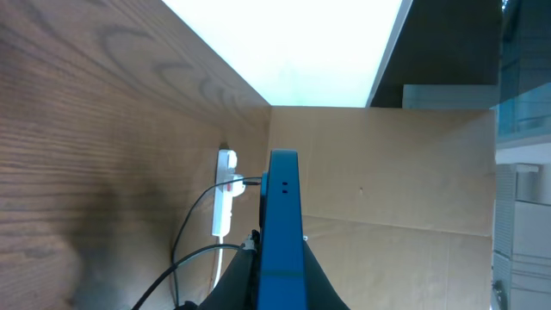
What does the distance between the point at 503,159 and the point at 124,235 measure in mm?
2486

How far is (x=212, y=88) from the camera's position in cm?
61.7

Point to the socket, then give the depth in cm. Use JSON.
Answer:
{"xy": [225, 195], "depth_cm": 66.1}

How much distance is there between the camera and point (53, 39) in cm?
27.4

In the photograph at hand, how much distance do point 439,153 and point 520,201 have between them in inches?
60.77

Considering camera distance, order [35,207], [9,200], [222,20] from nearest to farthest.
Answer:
1. [9,200]
2. [35,207]
3. [222,20]

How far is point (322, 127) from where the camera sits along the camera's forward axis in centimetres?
105.7

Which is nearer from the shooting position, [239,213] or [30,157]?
[30,157]

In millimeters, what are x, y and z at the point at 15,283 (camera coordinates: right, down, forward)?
(-243, 119, 258)

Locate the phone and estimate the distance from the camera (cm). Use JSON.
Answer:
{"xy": [280, 224], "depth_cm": 8.4}

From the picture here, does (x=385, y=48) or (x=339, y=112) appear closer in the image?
(x=385, y=48)

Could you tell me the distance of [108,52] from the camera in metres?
0.340

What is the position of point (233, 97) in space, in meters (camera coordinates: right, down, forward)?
(-0.116, -0.152, 0.738)

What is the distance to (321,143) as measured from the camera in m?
1.052

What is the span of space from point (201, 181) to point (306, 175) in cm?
53.1

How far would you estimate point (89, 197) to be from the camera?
327 mm

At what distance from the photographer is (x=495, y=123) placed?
896 millimetres

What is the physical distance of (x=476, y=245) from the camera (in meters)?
0.889

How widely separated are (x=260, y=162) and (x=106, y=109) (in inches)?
27.98
